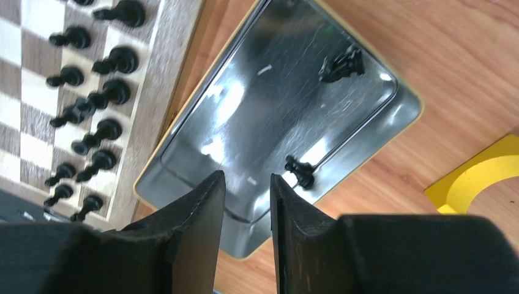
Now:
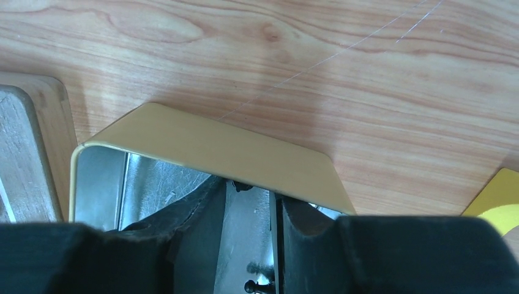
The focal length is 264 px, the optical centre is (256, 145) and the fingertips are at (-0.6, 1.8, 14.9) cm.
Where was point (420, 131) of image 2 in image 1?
[468, 82]
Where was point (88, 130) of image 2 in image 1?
out of view
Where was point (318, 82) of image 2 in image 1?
[419, 15]
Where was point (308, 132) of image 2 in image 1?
[392, 53]
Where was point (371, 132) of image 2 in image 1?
[436, 71]
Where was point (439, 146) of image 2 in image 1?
[476, 100]
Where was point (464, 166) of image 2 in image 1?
[485, 123]
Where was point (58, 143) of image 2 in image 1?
out of view
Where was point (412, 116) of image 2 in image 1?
[469, 68]
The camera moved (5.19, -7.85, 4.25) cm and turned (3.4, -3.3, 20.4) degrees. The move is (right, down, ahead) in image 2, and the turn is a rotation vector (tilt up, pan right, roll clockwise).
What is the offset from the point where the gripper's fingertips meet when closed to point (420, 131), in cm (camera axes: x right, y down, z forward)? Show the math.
In image 1: (468, 82)
Lens distortion: small
With the camera's turn undone = (468, 82) rotated by (-3.4, 3.3, -20.4) degrees = (455, 22)
Parallax in y = 22 - 131 = -109 px
Pixels from centre = 22 - 145 = -123 px
Depth = (focal length * move down - pixels from centre * move ahead) / parallax = (264 * (-7.85) - (-123) * 4.25) / (-109) = (-2072.4 - (-522.75)) / (-109) = -1549.65 / (-109) = 14.2 cm
Right of the camera = (x - centre x) * depth / focal length = (420 - 256) * 14.2 / 264 = 8.8 cm
Down from the camera = (y - centre y) * depth / focal length = (131 - 145) * 14.2 / 264 = -0.8 cm
Offset = (right, down, depth) - fingertips = (8.8, -0.8, 14.2) - (-0.6, 1.8, 14.9) = (9.4, -2.6, -0.7) cm
Between the fingers? no
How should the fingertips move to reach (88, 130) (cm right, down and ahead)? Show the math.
In image 1: out of view, so can't triangulate
Depth by eye ≈ 14.4 cm
Right of the camera = (x - centre x) * depth / focal length = (88 - 256) * 14.4 / 264 = -9.2 cm
Down from the camera = (y - centre y) * depth / focal length = (130 - 145) * 14.4 / 264 = -0.8 cm
Offset = (right, down, depth) - fingertips = (-9.2, -0.8, 14.4) - (-0.6, 1.8, 14.9) = (-8.6, -2.6, -0.5) cm
Between the fingers? no
